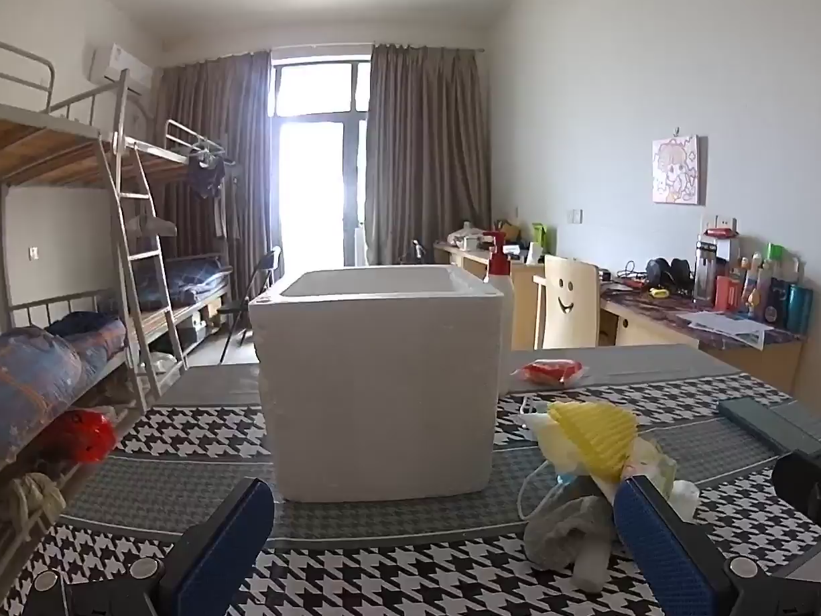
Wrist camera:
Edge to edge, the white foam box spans 16.7 cm.
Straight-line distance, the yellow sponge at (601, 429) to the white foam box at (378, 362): 16.9 cm.
